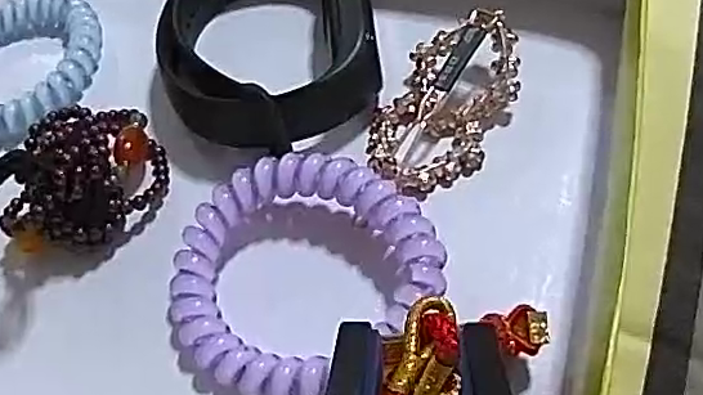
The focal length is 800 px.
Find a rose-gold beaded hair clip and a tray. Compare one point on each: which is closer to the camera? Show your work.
Rose-gold beaded hair clip: pixel (426, 138), depth ≈ 17.7 cm
Tray: pixel (46, 353), depth ≈ 15.0 cm
Depths: 15.0 < 17.7
Closer: tray
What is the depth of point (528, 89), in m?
0.18
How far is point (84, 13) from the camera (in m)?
0.20
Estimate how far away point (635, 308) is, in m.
0.15
